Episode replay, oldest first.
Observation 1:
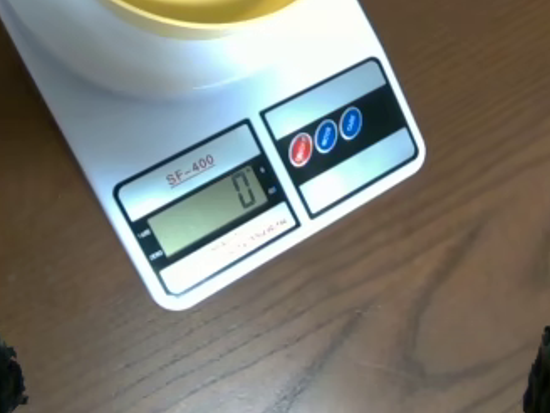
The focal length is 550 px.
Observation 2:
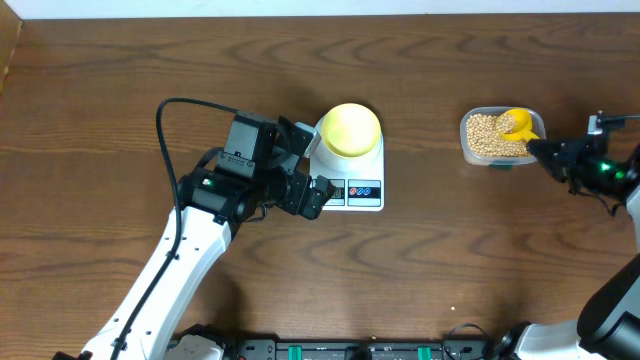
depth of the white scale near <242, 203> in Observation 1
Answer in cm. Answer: 24.4 cm
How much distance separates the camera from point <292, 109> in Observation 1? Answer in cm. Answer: 25.0 cm
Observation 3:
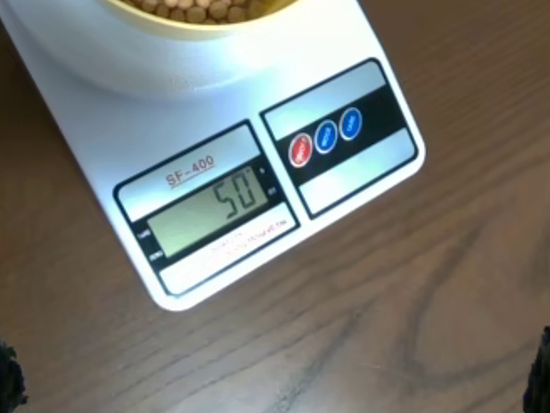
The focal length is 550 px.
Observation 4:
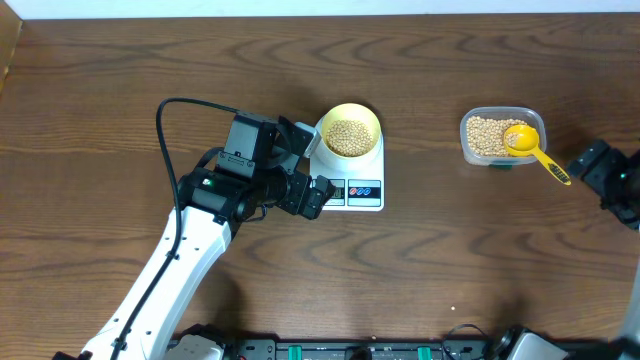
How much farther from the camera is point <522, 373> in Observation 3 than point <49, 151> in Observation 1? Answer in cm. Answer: 5.6 cm
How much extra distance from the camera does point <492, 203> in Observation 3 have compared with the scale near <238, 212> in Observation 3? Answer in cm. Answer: 5.5 cm
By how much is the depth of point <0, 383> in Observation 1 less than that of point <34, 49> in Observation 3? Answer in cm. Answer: 12.6 cm
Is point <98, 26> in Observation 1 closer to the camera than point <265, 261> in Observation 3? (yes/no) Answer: yes
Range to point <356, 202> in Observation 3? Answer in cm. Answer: 26.3 cm
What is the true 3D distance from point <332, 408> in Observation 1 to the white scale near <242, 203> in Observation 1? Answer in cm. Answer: 11.0 cm
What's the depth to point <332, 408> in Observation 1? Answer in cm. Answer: 26.8 cm
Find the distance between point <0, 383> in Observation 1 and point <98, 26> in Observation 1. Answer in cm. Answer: 15.4 cm
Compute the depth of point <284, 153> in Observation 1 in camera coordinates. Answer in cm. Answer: 24.9 cm
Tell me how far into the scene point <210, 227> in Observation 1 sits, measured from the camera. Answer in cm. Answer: 24.0 cm
